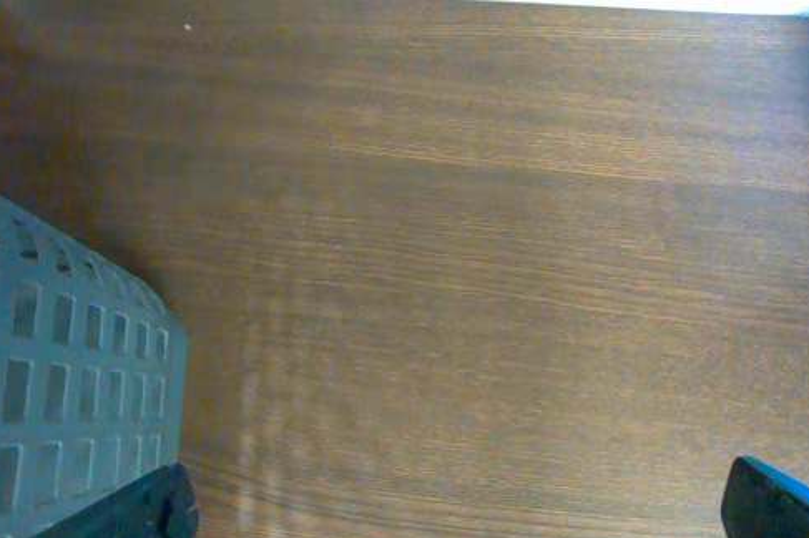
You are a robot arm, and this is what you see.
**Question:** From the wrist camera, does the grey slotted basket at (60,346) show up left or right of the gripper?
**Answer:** Left, no doubt.

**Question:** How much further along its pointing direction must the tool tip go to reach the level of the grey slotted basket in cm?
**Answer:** Something like 15.4 cm.

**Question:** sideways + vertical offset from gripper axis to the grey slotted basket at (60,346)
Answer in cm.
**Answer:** It's 19.7 cm left and 6.3 cm down in the gripper's frame.

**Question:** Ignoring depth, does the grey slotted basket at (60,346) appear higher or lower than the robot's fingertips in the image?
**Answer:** In the image, the grey slotted basket at (60,346) appears higher than the robot's fingertips.

